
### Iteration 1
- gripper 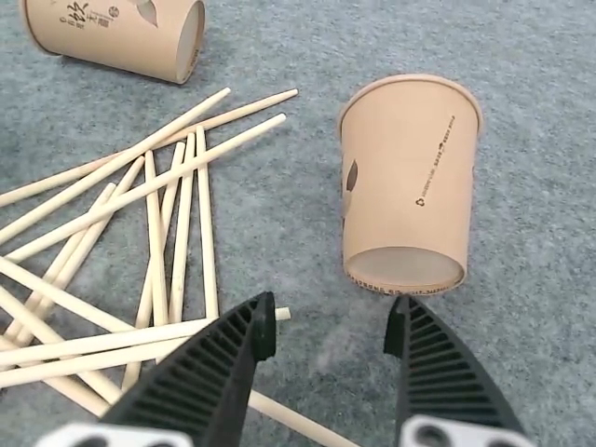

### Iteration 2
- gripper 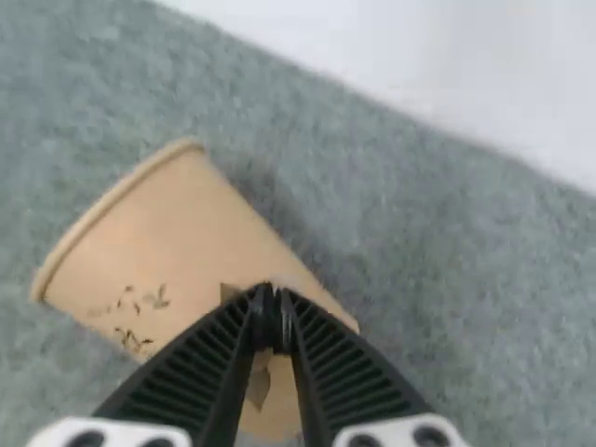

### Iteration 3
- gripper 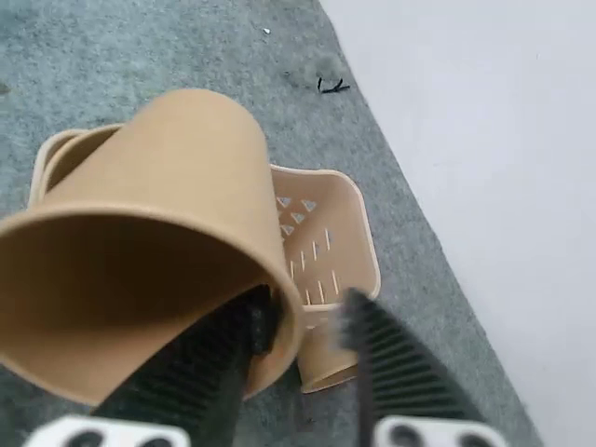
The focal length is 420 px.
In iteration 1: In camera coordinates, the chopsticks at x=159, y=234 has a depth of two hundred one millimetres.
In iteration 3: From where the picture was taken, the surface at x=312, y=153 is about four hundred thirty-one millimetres away.
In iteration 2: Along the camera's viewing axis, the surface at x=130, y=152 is one hundred eighty-four millimetres out.
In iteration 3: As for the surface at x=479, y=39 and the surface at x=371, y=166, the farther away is the surface at x=371, y=166.
